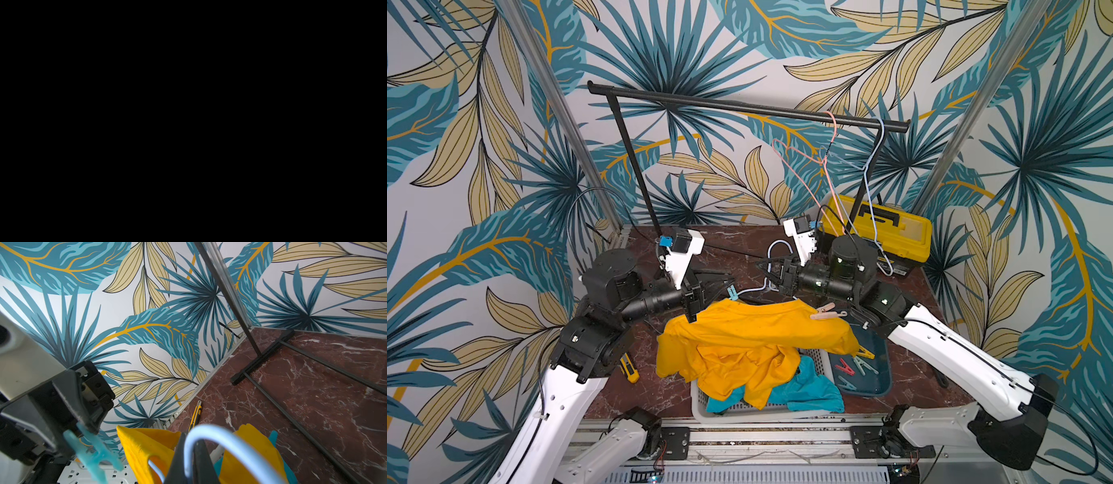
Based on this photo, what's the distance between pixel <245, 365> and pixel <267, 320> in cm?
Answer:
26.3
Measure the straight-line distance from pixel <130, 346> to pixel <207, 296>. I need it in cm.
Answer:
43.5
What's the z-distance of pixel <245, 365> from the camera in cm?
Answer:
62.7
Estimate how far from the lens pixel <300, 301> is. I need it in cm.
Answer:
51.1
Along the optical axis, what's the offset from pixel <130, 346> to pixel <267, 320> in cm?
Answer:
10.0
How far are pixel <220, 316> and pixel <332, 383> from each other in cm?
Answer:
51.9
Which object, pixel <332, 383> or pixel <220, 316>, has more distance to the camera?
Answer:
pixel <220, 316>
